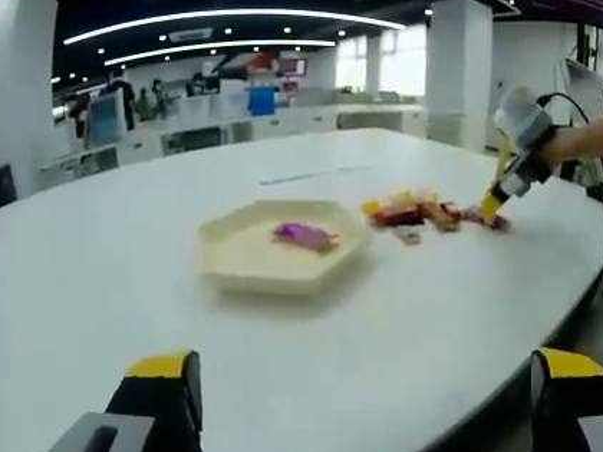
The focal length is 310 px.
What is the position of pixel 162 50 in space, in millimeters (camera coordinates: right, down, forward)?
(-3045, -3474, 5013)

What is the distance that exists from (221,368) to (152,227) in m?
0.343

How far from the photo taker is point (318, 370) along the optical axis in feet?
0.691

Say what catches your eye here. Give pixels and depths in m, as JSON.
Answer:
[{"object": "tray", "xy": [254, 261], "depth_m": 0.352}, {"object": "packet", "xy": [497, 223], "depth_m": 0.390}]

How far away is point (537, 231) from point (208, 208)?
0.563 m

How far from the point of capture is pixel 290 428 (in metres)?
0.167

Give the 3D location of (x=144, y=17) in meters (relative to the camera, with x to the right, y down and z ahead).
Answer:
(-2.823, -3.304, 3.627)

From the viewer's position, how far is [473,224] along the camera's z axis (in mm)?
410

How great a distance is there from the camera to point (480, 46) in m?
3.220

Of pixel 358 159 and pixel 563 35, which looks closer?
pixel 358 159

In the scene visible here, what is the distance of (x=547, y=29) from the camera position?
8.830 feet

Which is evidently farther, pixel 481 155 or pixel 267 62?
pixel 267 62

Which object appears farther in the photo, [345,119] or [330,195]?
[345,119]

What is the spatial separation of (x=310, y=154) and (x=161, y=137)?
180.2 centimetres

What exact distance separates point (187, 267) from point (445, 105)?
440.0 centimetres

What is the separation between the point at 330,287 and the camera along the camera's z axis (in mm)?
306

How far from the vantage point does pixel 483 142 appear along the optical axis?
12.681ft

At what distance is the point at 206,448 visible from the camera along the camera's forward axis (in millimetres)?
152
